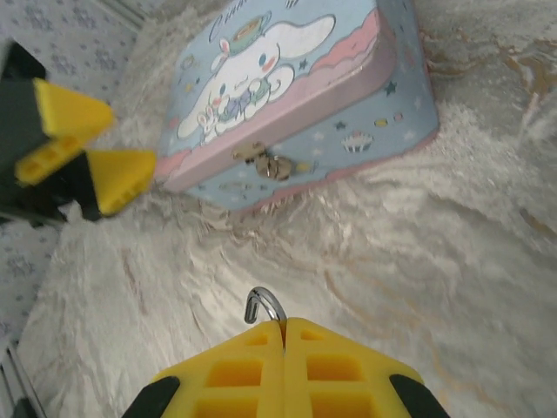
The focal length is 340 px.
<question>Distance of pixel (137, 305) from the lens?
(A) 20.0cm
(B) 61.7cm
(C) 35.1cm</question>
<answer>C</answer>
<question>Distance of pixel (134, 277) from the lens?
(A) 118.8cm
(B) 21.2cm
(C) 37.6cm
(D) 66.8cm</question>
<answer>C</answer>
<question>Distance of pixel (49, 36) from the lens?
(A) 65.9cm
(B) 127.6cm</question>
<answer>A</answer>
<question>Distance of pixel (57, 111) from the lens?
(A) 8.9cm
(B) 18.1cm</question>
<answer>B</answer>
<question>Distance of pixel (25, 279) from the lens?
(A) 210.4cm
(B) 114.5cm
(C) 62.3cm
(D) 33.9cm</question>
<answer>C</answer>
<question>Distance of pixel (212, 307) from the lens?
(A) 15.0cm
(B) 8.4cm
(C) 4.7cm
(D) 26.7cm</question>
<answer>D</answer>
